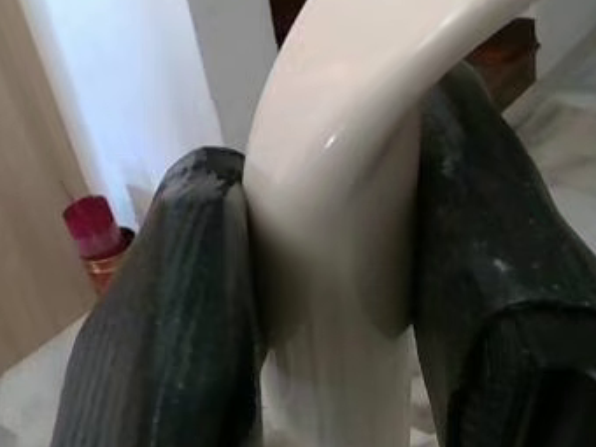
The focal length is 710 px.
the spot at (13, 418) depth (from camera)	119.3 centimeters.
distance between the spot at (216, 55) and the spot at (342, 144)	90.2 centimeters.
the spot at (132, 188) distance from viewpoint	121.1 centimeters.
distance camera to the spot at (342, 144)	6.5 centimeters.
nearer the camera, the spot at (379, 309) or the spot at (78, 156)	The spot at (379, 309).
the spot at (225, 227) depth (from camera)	6.8 centimeters.
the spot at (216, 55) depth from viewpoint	93.3 centimeters.
